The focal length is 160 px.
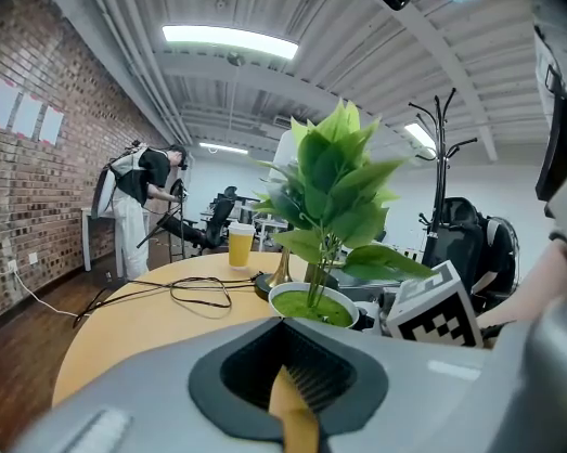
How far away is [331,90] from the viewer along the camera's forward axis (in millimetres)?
2069

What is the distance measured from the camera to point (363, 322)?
17.7cm

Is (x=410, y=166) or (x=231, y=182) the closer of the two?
(x=410, y=166)

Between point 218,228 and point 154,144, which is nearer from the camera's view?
point 218,228

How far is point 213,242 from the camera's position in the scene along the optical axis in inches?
79.19

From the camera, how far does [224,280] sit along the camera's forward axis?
40.4cm

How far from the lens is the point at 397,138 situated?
2649 mm

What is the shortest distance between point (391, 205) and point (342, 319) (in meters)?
4.621

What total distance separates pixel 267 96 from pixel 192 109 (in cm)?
151.3

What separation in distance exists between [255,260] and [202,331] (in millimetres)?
410

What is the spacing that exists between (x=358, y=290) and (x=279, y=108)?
341.2 centimetres

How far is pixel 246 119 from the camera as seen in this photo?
2.876m

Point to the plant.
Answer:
(325,211)

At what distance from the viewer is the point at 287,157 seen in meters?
0.314

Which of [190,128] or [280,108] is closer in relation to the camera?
[280,108]

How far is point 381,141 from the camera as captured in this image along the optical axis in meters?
2.847

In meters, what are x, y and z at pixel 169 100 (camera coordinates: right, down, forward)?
(-1.743, -2.006, 1.904)

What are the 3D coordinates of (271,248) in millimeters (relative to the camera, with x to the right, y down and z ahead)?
(-319, 599, 4390)
